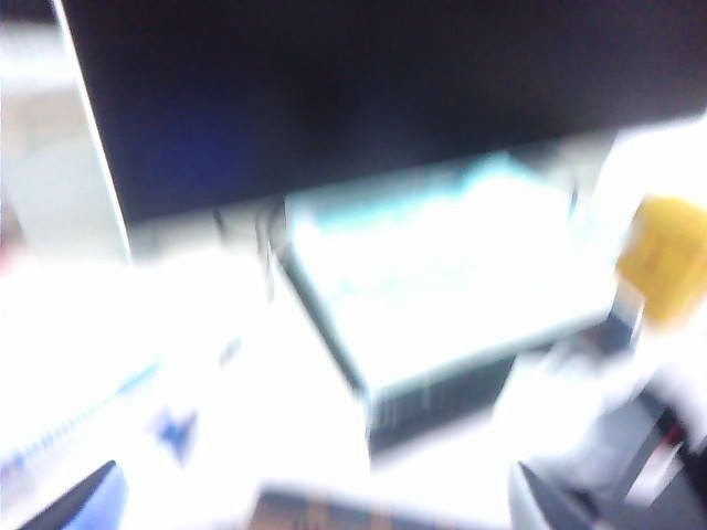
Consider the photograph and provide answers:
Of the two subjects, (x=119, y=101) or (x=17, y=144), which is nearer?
(x=119, y=101)

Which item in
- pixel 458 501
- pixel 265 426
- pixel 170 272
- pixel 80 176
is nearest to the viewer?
pixel 458 501

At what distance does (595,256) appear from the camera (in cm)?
44.3

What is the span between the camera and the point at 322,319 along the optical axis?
437 mm

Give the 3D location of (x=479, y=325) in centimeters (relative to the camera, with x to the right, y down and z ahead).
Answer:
(9.6, 4.8, 41.1)

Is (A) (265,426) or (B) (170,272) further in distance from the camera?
(B) (170,272)

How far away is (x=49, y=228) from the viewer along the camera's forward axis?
48.9cm

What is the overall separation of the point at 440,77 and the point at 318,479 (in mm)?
297

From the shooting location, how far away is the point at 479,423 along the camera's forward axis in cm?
42.2

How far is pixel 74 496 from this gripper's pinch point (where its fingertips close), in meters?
0.04

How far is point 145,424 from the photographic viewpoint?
395 millimetres

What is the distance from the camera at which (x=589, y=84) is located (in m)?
0.39

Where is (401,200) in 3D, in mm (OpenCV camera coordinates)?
(39, -66, 499)

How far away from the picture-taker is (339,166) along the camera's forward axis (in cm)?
32.8

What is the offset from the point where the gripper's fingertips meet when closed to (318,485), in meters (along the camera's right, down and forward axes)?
(-0.024, 0.124, 0.278)

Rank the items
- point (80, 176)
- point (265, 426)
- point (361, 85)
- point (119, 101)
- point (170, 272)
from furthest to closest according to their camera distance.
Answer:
point (170, 272), point (80, 176), point (265, 426), point (361, 85), point (119, 101)

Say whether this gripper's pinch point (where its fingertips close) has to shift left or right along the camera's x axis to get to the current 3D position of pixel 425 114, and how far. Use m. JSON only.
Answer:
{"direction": "right", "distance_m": 0.051}

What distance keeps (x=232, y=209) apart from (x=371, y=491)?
228 millimetres

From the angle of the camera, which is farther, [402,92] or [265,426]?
[265,426]

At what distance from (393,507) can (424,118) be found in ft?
0.90

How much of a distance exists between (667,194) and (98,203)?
1.779 ft

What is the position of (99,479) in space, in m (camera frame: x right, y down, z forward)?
(-0.045, 0.036, 0.086)

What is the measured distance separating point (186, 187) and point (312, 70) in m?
0.10

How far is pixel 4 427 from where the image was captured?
0.37 meters

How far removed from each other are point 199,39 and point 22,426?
309mm

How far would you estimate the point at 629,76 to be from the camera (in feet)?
1.32

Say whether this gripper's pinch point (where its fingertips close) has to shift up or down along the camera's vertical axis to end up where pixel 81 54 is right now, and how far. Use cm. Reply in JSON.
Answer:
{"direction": "up", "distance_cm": 13.5}
